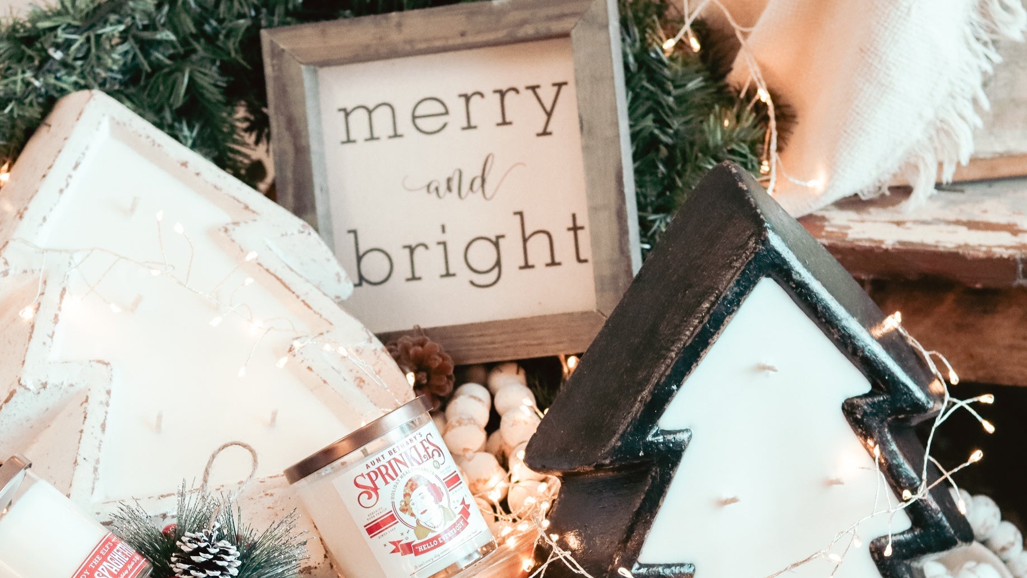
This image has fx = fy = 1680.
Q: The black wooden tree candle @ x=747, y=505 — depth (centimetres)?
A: 88.5 centimetres
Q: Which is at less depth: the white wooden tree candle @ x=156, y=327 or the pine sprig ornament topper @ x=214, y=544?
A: The pine sprig ornament topper
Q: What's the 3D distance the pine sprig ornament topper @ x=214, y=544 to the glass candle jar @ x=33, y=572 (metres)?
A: 0.090 metres
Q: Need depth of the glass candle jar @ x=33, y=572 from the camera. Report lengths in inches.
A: 32.2 inches
